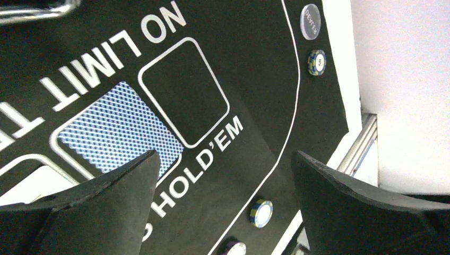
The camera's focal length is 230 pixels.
Prompt: Which way should I jog the tool to line it up with the face-down card @ (117, 128), left or right?
Response: Left.

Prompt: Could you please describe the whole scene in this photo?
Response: A dark poker mat printed with white lettering and card outlines lies beneath two dark gripper fingers. A blue-and-white patterned card rests in one of the outlines, and several round poker chips sit near a curved white line. A pale surface is visible beyond the mat on the right.

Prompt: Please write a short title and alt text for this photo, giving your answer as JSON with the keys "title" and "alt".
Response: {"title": "Gripper Over a Poker Mat", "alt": "Two dark gripper fingers above a black Hold'em mat with a blue patterned card and several round chips."}

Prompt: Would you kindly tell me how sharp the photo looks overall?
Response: Slightly soft and a little blurry

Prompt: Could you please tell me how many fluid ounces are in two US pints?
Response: 32 US fluid ounces

Prompt: Find the depth of the face-down card @ (117, 128). Answer in mm.
Response: 186 millimeters.

